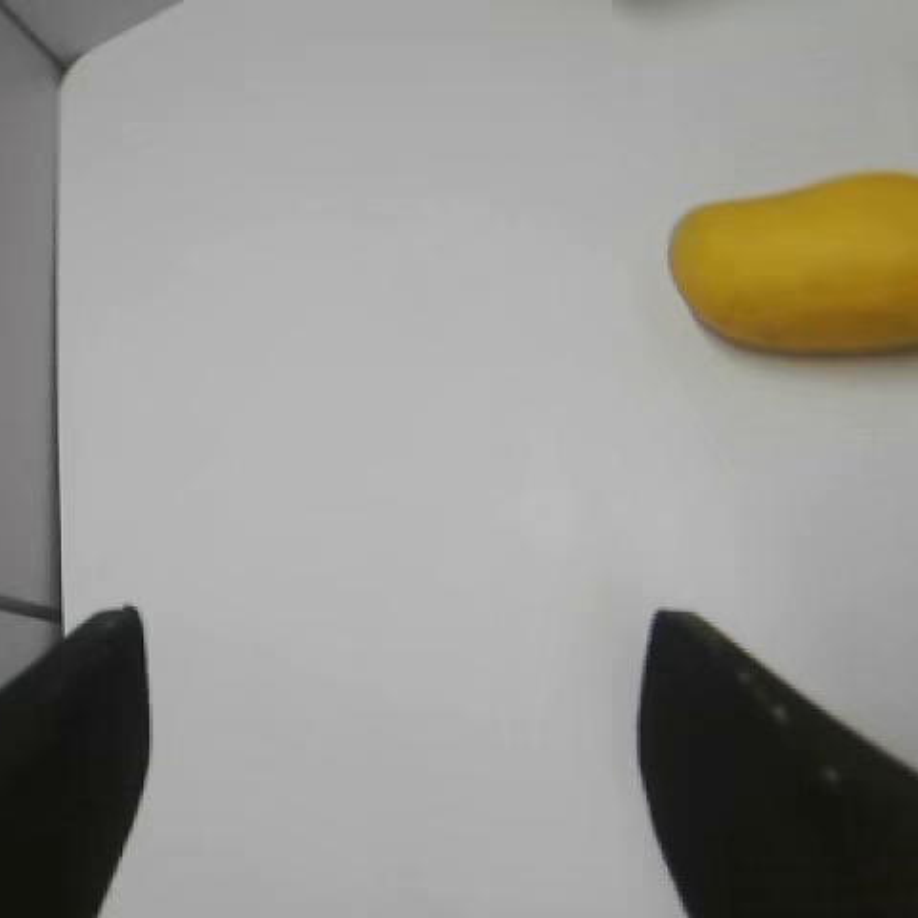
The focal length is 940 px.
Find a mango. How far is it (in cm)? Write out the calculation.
Pixel: (830, 261)
Edges: (824, 182), (824, 354)
Size in the image = 354 - 182 = 172 px
True size: about 6.0 cm
Distance from the camera = focal length * true size / size in the image = 940 * 6.0 / 172 = 32.8 cm
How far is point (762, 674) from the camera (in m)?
0.100
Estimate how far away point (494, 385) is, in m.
0.411
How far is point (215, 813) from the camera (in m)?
0.402
